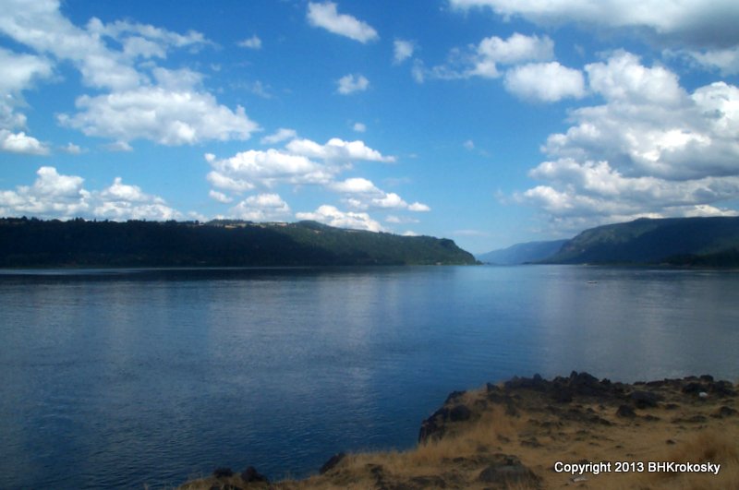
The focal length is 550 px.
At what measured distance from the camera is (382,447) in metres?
16.6

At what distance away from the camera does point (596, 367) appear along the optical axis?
27578 millimetres

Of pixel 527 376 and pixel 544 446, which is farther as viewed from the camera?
pixel 527 376

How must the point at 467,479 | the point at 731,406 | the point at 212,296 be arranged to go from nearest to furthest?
1. the point at 467,479
2. the point at 731,406
3. the point at 212,296

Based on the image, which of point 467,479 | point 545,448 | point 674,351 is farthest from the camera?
point 674,351

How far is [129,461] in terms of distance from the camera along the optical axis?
50.7ft

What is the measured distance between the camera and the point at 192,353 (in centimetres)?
3081

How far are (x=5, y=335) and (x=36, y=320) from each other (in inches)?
298

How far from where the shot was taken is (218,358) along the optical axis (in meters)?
29.5

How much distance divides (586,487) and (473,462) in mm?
3078

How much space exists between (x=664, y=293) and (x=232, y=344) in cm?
6315

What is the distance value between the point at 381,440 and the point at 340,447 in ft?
4.43

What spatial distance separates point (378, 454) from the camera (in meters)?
14.5

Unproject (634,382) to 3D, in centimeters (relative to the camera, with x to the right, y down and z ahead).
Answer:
(1170, 609, 2422)

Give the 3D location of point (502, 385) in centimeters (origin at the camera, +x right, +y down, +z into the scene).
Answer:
(491, 517, 2016)

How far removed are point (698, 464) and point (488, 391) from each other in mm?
9063

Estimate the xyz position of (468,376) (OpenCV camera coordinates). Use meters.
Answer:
(4.73, 6.25, 26.09)

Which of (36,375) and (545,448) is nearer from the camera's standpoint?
(545,448)

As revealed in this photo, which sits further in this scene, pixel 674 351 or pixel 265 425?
pixel 674 351

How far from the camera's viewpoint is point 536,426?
1570cm

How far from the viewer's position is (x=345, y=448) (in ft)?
54.5

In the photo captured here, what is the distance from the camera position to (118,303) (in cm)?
5700

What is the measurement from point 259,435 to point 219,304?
4139cm
